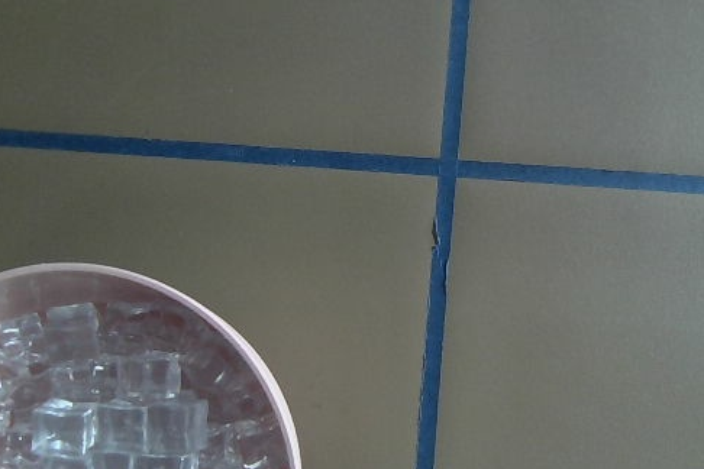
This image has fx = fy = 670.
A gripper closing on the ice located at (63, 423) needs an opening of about 2.9 centimetres.
